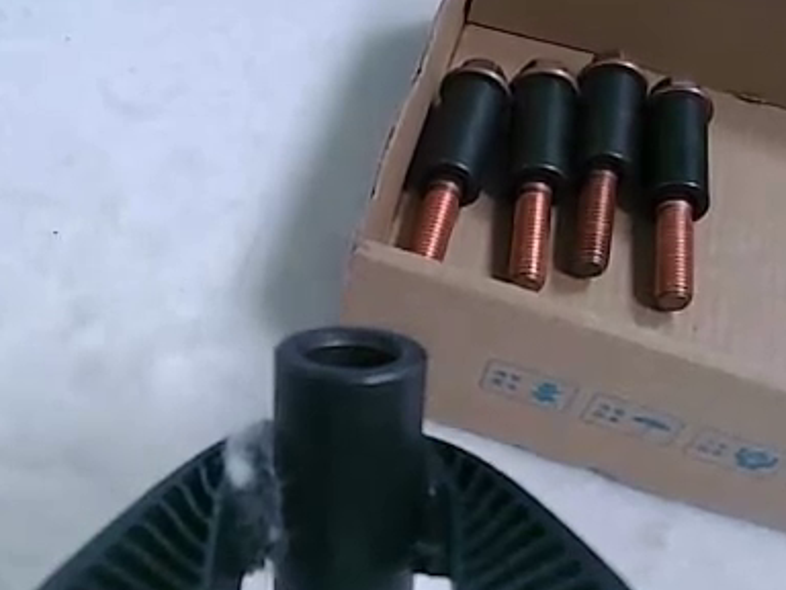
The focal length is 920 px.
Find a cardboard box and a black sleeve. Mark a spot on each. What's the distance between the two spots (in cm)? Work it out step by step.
Cardboard box: pixel (682, 416), depth ≈ 17.7 cm
Black sleeve: pixel (346, 478), depth ≈ 11.6 cm
Offset across the image ≈ 6.1 cm
Depth offset = 17.7 - 11.6 = 6.1 cm
Distance = √(offset across the image² + depth offset²) = √(6.1² + 6.1²) = 8.6 cm
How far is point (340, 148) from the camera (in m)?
0.248
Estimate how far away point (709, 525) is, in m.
0.198
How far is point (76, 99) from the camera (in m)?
0.250
